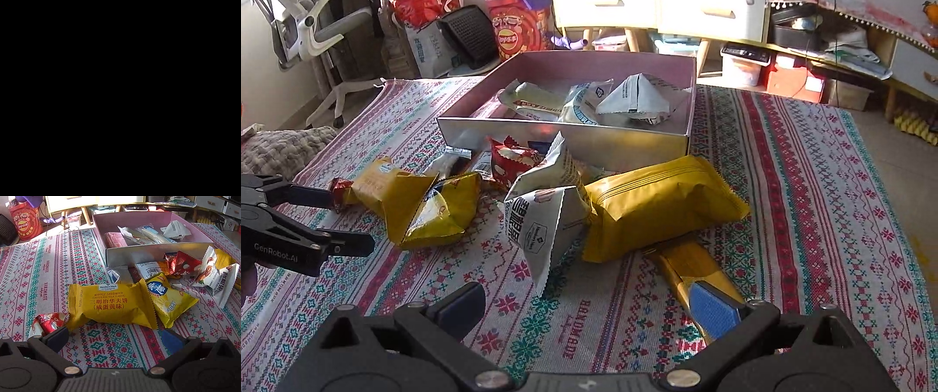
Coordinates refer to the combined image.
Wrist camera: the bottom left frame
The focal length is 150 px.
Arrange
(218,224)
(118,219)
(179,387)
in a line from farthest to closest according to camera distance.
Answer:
1. (218,224)
2. (118,219)
3. (179,387)

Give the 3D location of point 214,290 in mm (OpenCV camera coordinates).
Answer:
(147, -5, 191)

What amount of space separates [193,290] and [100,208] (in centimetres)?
111.7

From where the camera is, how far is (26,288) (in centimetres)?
22.8

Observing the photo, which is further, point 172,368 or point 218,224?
point 218,224

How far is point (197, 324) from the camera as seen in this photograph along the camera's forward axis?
0.600ft

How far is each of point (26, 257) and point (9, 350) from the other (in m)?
0.300

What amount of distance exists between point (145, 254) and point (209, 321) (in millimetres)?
156

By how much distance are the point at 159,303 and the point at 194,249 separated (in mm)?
169

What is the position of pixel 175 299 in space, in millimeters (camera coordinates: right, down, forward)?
(72, 8, 180)

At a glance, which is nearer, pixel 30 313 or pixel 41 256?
pixel 30 313

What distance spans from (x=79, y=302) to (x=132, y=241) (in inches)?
7.39

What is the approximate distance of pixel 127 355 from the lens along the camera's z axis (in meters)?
0.164

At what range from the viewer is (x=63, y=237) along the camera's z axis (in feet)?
1.124

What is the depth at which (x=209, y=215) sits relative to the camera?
132.8 cm

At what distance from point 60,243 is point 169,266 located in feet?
0.859

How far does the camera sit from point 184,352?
75mm

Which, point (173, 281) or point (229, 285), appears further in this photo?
point (173, 281)

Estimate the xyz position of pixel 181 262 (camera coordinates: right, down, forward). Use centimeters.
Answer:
(9.5, -4.8, 20.8)

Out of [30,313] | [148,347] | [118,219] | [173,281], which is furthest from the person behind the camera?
[118,219]

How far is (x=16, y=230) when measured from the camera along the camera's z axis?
100.5 cm

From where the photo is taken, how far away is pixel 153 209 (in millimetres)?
1100

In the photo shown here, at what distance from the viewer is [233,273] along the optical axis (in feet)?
0.583
